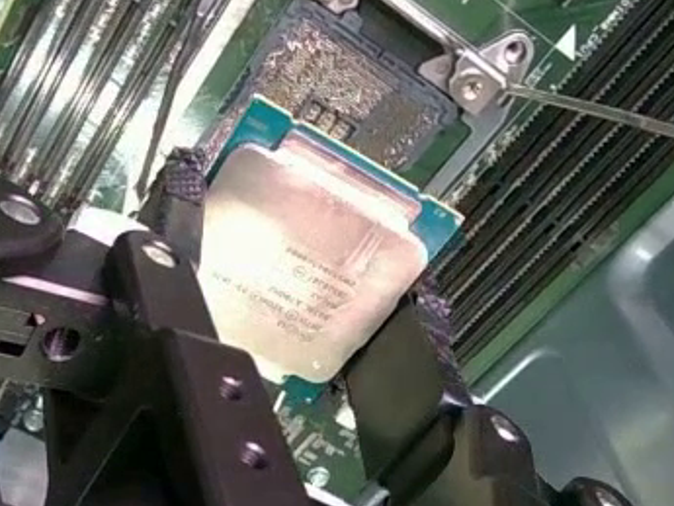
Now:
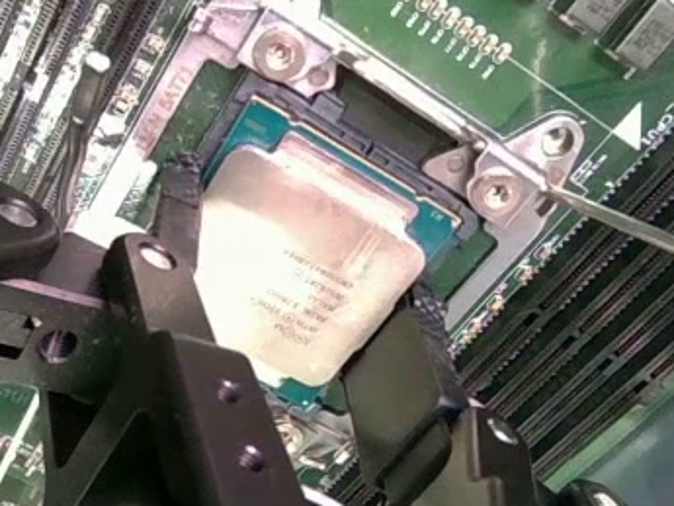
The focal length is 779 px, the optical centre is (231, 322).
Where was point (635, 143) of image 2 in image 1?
[571, 55]
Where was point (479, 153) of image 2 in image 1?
[459, 57]
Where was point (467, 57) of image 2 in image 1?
out of view
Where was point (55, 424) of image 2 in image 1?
on the gripper
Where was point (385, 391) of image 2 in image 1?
on the gripper
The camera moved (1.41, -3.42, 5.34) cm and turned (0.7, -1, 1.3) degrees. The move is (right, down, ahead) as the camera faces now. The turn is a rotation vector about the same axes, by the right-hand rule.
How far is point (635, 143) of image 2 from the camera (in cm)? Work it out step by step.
Same point in image 1: (571, 55)
Lens distortion: small
Corrected for the turn = (571, 55) rotated by (-0.7, 1, -1.3) degrees = (580, 56)
Shift in y = 56 − 143 = -87 px
Pixels from centre = 56 − 322 = -266 px
Depth = (focal length × move down − pixels from centre × move ahead) / shift = (779 × (-3.42) − (-266) × 5.34) / (-87) = (-2664.18 − (-1420.44)) / (-87) = -1243.74 / (-87) = 14.3 cm
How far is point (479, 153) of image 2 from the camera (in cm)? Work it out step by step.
Same point in image 1: (459, 57)
Lens distortion: small
Corrected for the turn = (459, 57) rotated by (-0.7, 1, -1.3) degrees = (467, 61)
Shift in y = 61 − 153 = -92 px
Pixels from centre = 61 − 322 = -261 px
Depth = (focal length × move down − pixels from centre × move ahead) / shift = (779 × (-3.42) − (-261) × 5.34) / (-92) = (-2664.18 − (-1393.74)) / (-92) = -1270.44 / (-92) = 13.8 cm
